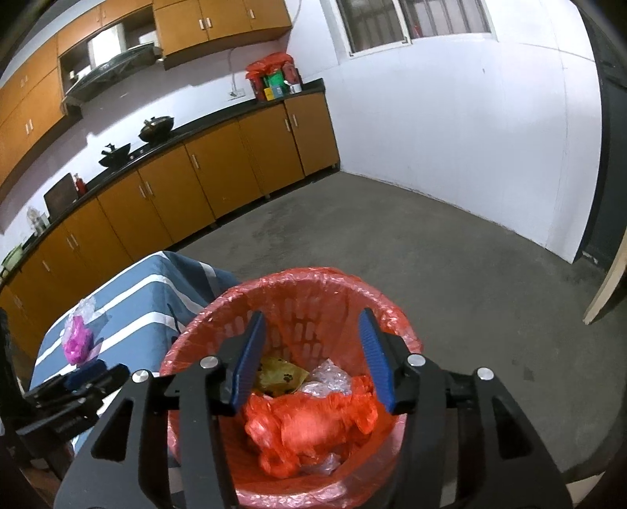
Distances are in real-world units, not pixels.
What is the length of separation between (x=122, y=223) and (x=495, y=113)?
89.62 inches

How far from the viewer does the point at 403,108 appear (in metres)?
1.15

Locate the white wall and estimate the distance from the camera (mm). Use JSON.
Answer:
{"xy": [450, 129], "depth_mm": 975}

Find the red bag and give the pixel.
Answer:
(309, 422)

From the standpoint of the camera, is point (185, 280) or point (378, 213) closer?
point (185, 280)

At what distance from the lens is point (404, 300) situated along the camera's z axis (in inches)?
32.65

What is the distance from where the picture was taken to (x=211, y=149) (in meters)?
1.45

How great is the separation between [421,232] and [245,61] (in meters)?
2.11

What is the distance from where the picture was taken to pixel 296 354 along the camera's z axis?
37.0cm

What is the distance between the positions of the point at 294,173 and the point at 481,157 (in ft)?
4.50

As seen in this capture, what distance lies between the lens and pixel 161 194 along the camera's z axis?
1.39 m

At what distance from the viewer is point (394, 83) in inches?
42.74

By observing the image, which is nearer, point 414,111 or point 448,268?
point 448,268

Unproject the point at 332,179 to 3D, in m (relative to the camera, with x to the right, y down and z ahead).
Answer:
(0.164, -0.634, 1.956)

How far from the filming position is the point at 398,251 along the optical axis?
3.451 feet

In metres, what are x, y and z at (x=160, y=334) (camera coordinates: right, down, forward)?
(-0.223, 0.116, 0.287)

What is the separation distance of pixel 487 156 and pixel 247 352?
1269 millimetres

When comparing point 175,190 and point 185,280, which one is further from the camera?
point 175,190

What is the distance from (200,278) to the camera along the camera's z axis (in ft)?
2.02
